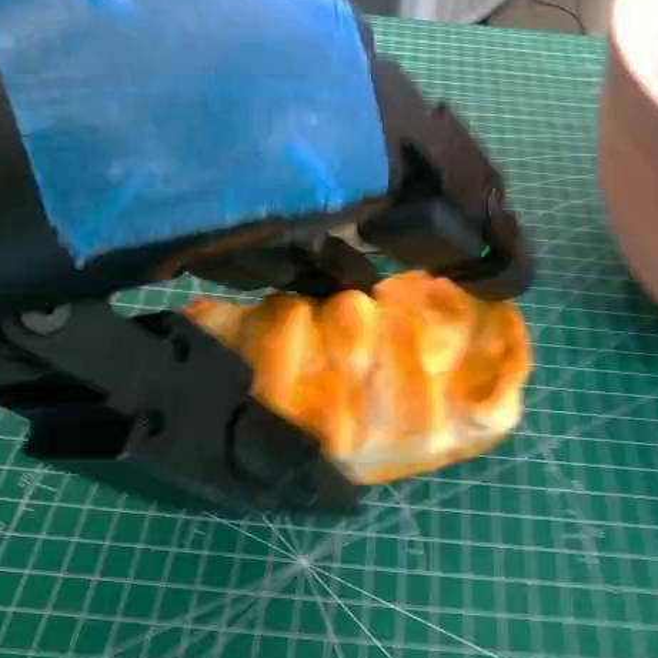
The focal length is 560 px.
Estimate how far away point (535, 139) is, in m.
0.299
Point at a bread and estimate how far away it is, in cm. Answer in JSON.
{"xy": [407, 376], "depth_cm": 16.3}
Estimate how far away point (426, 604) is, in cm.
16.0
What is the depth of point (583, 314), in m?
0.228
